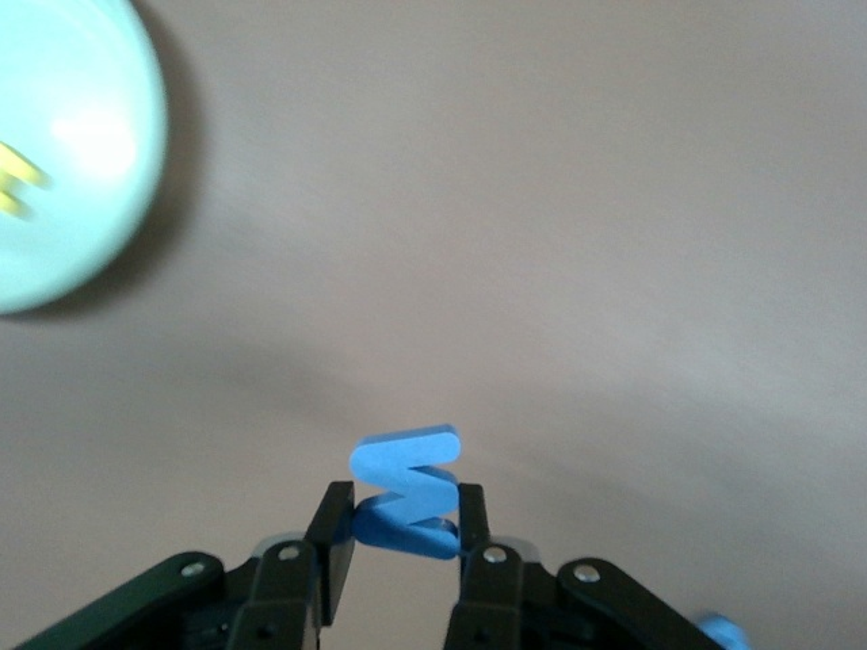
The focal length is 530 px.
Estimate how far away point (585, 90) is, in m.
0.281
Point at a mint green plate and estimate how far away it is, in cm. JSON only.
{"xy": [83, 94], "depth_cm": 27.6}
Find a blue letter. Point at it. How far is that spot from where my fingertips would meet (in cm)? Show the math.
Where the fingertips would meet: pixel (404, 529), depth ≈ 16.4 cm
Blue letter: pixel (398, 520), depth ≈ 14.2 cm
Ahead = object depth − fingertip depth = 14.2 − 16.4 = -2.2 cm
Right of the fingertips ≈ 0.0 cm
Down from the fingertips ≈ -1.1 cm
Total distance = √(ahead² + right² + down²) = √((-2.2)² + 0.0² + (-1.1)²) = 2.5 cm
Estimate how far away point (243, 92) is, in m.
0.281
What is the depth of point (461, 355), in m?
0.290
